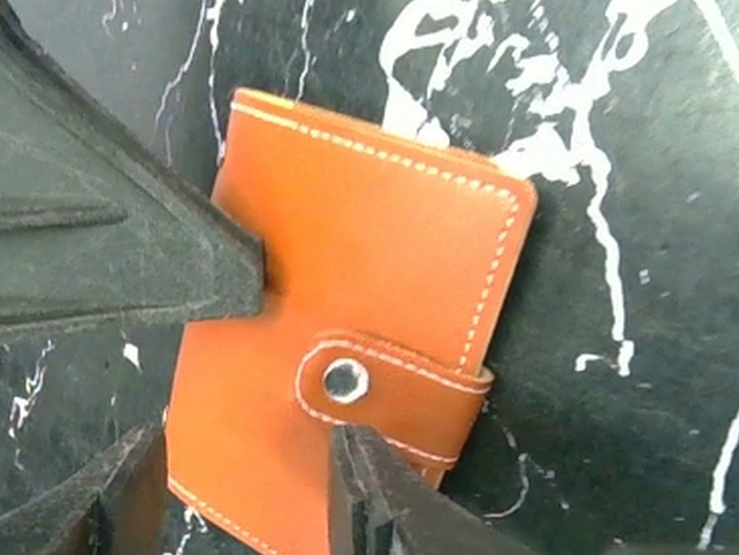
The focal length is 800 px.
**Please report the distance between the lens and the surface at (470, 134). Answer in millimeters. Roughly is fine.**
About 178 millimetres.

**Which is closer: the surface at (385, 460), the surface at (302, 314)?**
The surface at (385, 460).

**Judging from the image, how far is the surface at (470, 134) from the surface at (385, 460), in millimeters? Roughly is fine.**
About 86 millimetres.

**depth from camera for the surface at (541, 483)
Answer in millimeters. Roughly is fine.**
About 176 millimetres.

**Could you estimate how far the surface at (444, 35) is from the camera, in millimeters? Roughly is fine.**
About 179 millimetres.

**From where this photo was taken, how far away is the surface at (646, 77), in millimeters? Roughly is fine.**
About 160 millimetres.

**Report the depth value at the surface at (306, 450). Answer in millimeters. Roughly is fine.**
About 183 millimetres.

